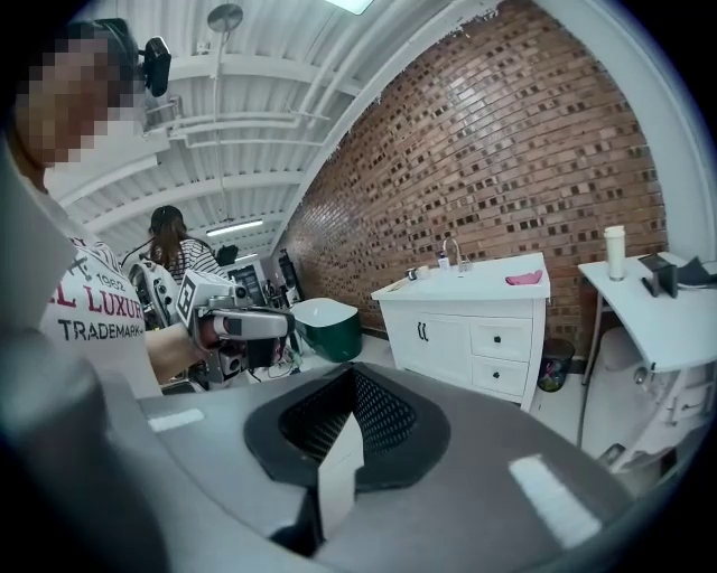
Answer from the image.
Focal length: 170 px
The surface at (323,391) is how far from the camera? Report lengths in cm.
7.5
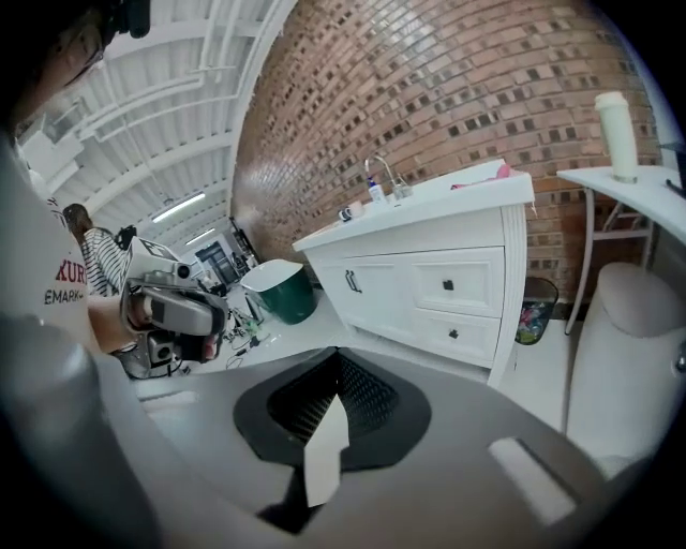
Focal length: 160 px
The surface at (313,345) is how far from the camera? Report lengths in cm.
125.8
